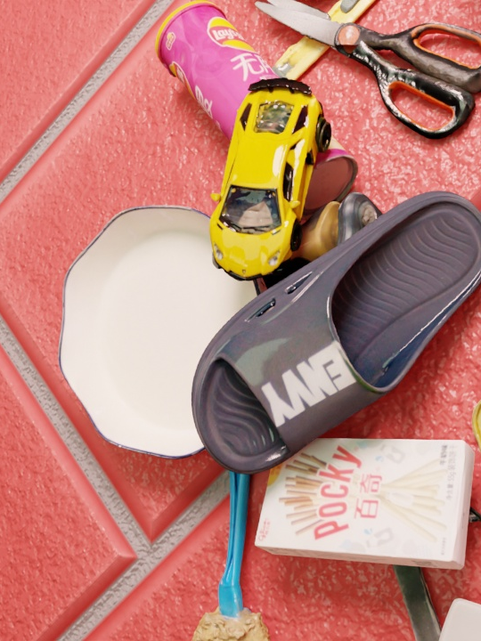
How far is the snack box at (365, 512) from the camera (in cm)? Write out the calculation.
Opposite edges: (265, 490), (470, 505)
Physical size ≈ 14.8 cm
Size in the image = √((470 - 265)² + (505 - 490)²) = 206 px
Focal length ≈ 820 px
Depth = focal length · physical size / size in the image = 820 · 14.8 / 206 = 58.9 cm
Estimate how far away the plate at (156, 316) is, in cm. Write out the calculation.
Opposite edges: (156, 206), (156, 456)
Physical size ≈ 20.5 cm
Size in the image = 456 - 206 = 250 px
Depth = focal length · physical size / size in the image = 820 · 20.5 / 250 = 67.2 cm
